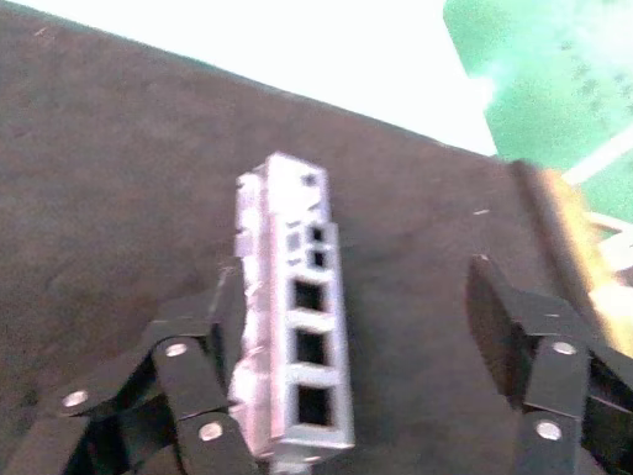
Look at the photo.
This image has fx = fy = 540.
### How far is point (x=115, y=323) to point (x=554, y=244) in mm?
~290 millimetres

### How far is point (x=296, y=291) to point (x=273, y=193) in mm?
~46 millimetres

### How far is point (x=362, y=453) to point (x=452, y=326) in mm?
~94 millimetres

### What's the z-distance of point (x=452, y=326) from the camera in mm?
~290 millimetres

